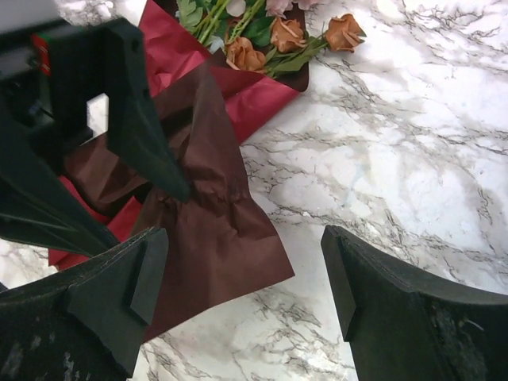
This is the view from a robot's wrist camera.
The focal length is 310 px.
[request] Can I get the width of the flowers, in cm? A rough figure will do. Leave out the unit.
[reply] 4
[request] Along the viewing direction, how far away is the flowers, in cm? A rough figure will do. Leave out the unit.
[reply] 37
